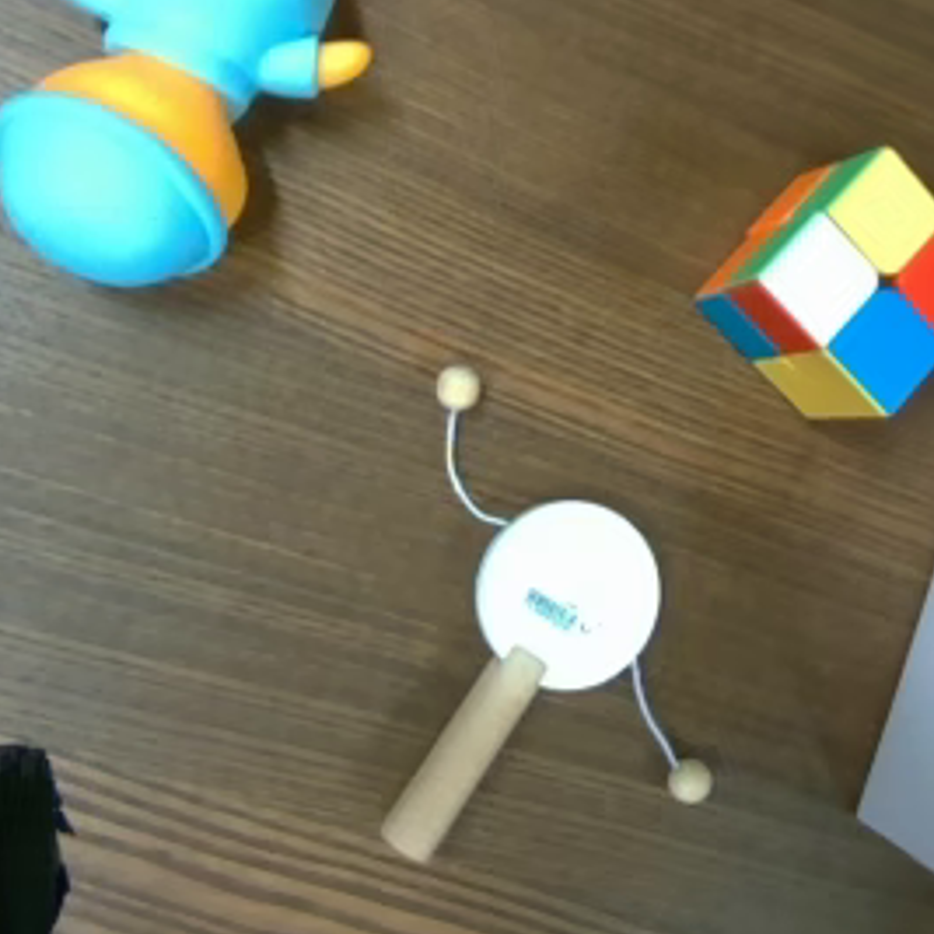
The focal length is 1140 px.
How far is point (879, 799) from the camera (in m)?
0.329
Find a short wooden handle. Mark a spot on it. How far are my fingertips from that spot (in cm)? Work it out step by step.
Where the fingertips would meet: pixel (595, 802), depth ~ 9.5 cm
Short wooden handle: pixel (484, 718), depth ~ 29.2 cm
Ahead = object depth - fingertip depth = 29.2 - 9.5 = 19.7 cm
Right of the fingertips ~ -3.0 cm
Down from the fingertips ~ 4.8 cm
Distance = sqrt(ahead**2 + right**2 + down**2) = sqrt(19.7**2 + (-3.0)**2 + 4.8**2) = 20.5 cm
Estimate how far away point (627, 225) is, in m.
0.319
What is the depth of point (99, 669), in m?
0.282
